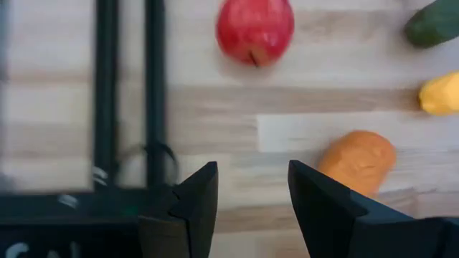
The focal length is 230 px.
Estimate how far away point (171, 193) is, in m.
0.07
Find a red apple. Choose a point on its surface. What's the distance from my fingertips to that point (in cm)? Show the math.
Where the fingertips would meet: at (253, 172), depth ≈ 11.0 cm
Red apple: at (255, 24), depth ≈ 21.6 cm
Ahead = object depth - fingertip depth = 21.6 - 11.0 = 10.6 cm
Right of the fingertips ≈ 1.2 cm
Down from the fingertips ≈ -11.9 cm
Total distance = √(ahead² + right² + down²) = √(10.6² + 1.2² + (-11.9)²) = 16.0 cm
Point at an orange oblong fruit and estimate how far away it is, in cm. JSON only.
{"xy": [357, 162], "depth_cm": 22.3}
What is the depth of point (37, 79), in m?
0.27
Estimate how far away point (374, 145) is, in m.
0.23
